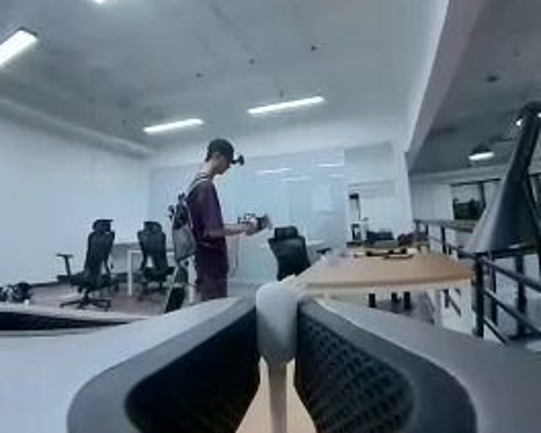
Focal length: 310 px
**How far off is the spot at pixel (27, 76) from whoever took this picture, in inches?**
Around 145.1in.

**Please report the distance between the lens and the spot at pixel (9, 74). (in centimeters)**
345.2cm, roughly.

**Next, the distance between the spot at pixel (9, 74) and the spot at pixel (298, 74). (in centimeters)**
I get 449.4cm.

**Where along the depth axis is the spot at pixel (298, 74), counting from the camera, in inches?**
Close to 179.8in.

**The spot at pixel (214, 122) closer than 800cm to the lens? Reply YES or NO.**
YES

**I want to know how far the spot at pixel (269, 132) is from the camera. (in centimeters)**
Close to 528.0cm.

